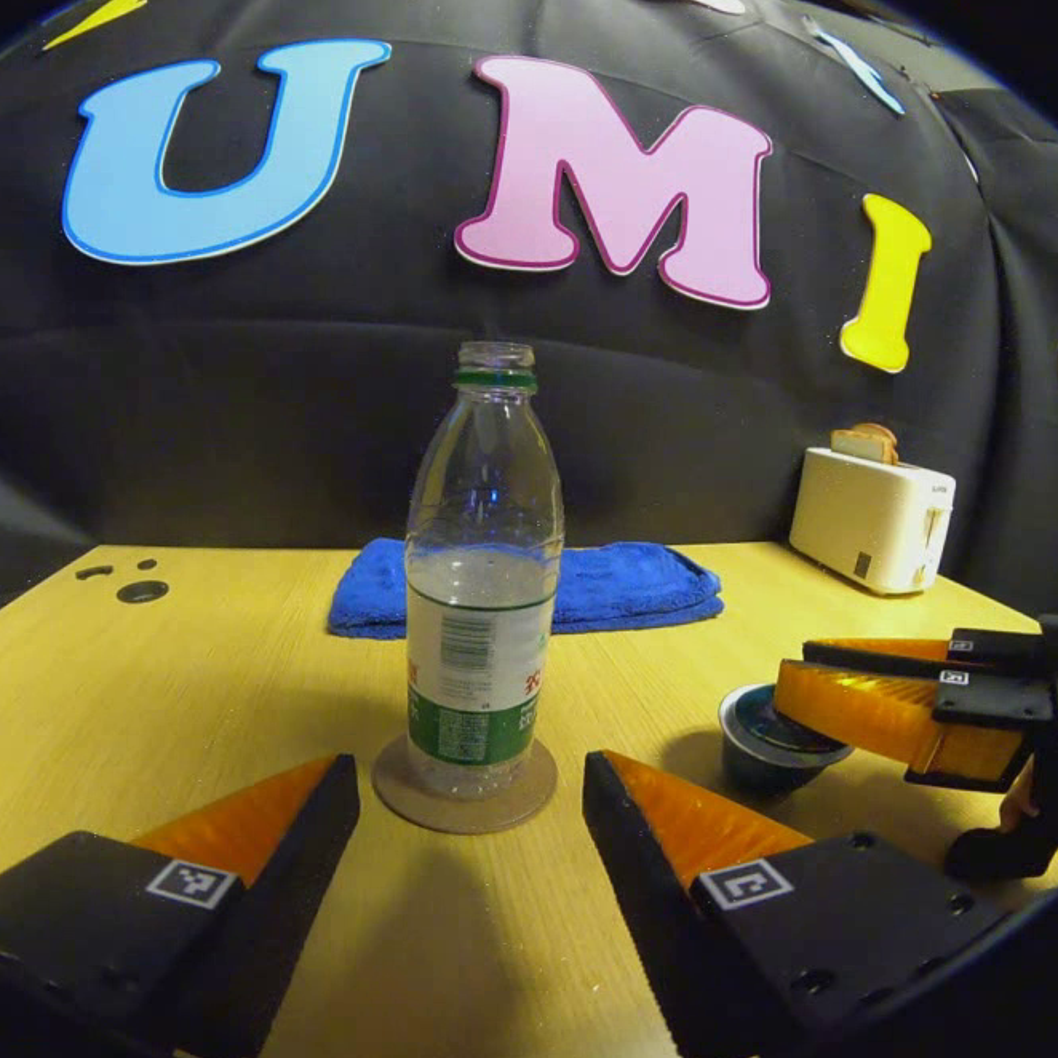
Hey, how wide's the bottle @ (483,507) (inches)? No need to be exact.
To grasp the bottle @ (483,507), the gripper must open about 2 in.
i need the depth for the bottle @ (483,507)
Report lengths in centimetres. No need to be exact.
In this image, the depth of the bottle @ (483,507) is roughly 17 cm.
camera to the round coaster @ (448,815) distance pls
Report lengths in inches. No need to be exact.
In camera coordinates, the round coaster @ (448,815) has a depth of 8 in.
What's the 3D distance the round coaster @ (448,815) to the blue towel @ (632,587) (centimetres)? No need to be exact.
A straight line from the round coaster @ (448,815) to the blue towel @ (632,587) would be 30 cm long.
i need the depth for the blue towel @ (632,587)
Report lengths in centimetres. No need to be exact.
The camera is separated from the blue towel @ (632,587) by 44 cm.
